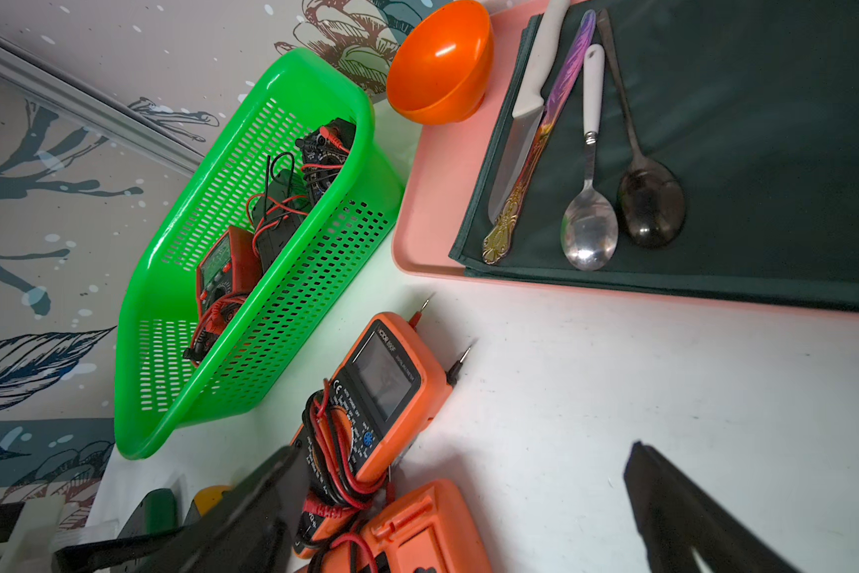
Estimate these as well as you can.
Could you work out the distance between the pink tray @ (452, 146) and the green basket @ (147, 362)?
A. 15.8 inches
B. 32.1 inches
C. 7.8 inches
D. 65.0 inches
A.
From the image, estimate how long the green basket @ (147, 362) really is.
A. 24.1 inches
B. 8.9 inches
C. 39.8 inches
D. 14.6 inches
D.
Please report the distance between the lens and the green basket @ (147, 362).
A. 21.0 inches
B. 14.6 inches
B.
